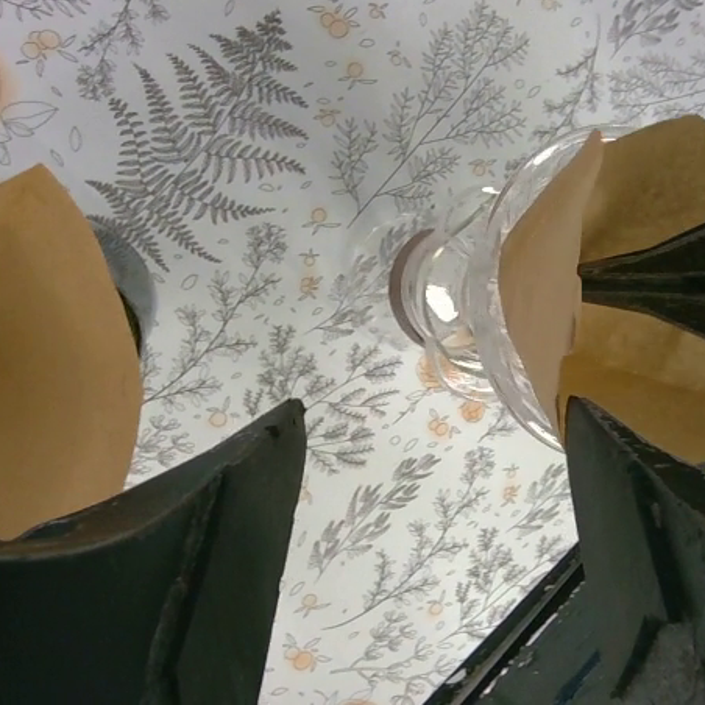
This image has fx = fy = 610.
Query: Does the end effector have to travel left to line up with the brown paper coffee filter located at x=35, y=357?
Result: Yes
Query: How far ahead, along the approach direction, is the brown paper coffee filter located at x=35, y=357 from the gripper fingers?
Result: Something like 0.006 m.
